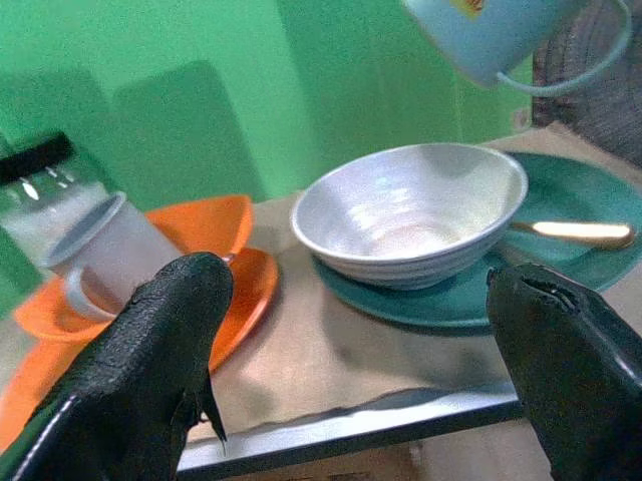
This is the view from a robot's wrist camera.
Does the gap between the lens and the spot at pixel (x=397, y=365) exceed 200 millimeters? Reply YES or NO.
YES
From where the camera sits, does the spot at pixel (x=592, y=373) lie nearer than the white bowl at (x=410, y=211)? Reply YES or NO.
YES
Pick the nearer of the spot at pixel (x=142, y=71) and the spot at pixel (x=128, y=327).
the spot at pixel (x=128, y=327)
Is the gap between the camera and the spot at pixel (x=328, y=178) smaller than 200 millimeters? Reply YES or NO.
NO
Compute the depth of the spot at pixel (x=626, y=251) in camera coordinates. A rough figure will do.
about 223 millimeters
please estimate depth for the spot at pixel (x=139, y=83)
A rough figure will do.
about 425 millimeters
